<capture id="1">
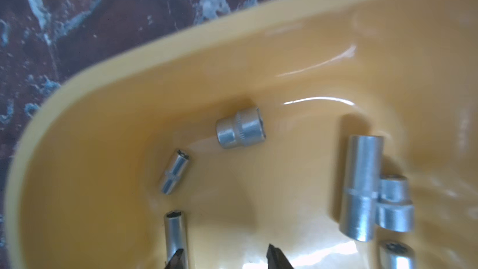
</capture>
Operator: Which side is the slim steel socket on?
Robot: right
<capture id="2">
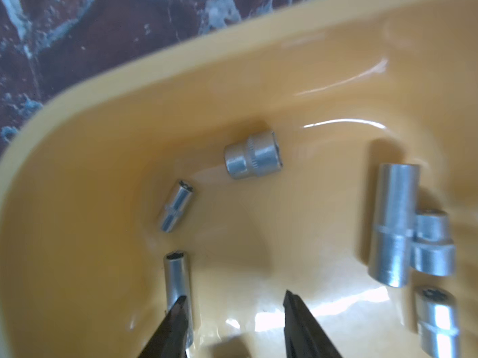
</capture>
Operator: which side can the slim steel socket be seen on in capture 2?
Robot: right
